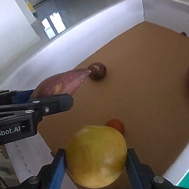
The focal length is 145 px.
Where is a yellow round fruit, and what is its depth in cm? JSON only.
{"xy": [96, 155], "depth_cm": 9.3}
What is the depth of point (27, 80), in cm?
24.6
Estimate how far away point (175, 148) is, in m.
0.185
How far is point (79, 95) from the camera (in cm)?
28.3
